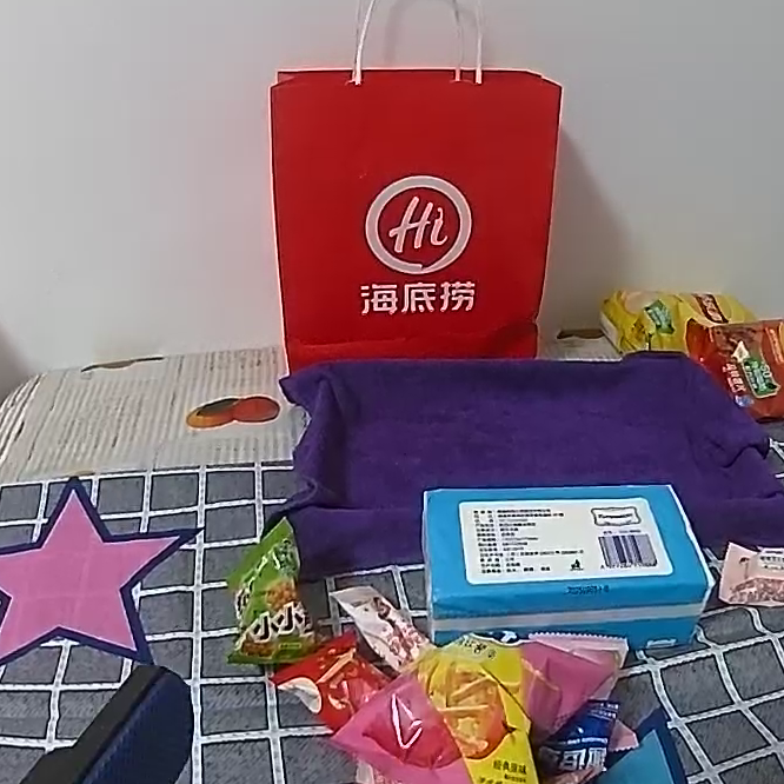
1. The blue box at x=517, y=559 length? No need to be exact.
157 millimeters.
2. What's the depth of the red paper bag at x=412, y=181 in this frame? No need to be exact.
528 millimeters.
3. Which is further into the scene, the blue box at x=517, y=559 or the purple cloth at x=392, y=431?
The purple cloth.
